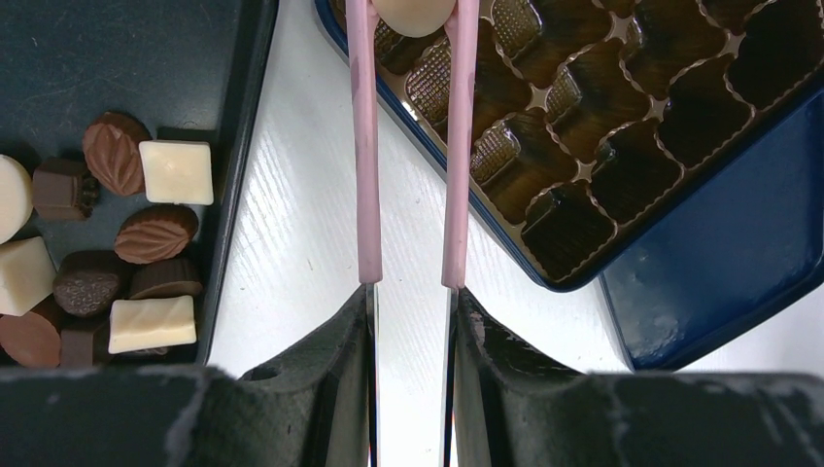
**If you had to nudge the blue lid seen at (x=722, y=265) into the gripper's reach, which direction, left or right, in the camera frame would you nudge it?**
left

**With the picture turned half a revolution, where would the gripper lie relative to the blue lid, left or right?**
right

